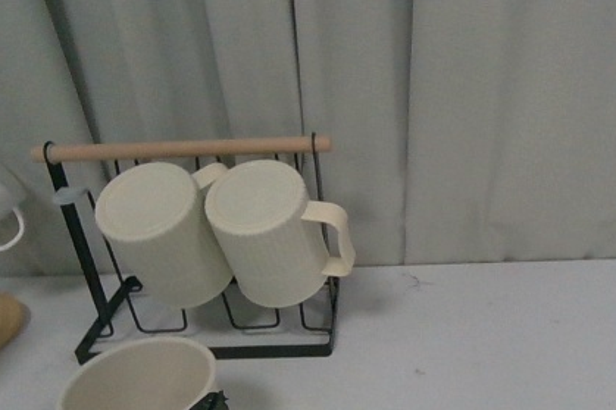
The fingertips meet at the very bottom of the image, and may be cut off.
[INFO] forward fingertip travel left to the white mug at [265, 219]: 11.8 inches
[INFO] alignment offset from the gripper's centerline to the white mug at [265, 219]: 4.0 inches to the left, then 4.4 inches down
